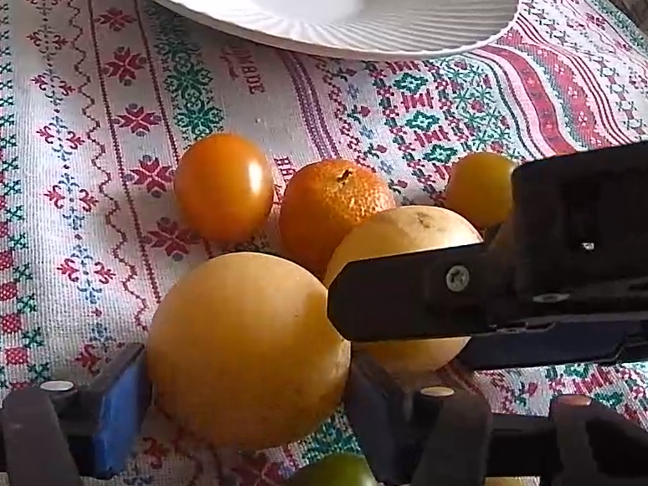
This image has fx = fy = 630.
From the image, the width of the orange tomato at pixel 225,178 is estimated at 3.4cm.
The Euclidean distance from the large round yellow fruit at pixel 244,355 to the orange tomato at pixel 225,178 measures 7.8cm.
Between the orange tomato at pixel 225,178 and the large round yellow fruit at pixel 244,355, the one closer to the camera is the large round yellow fruit.
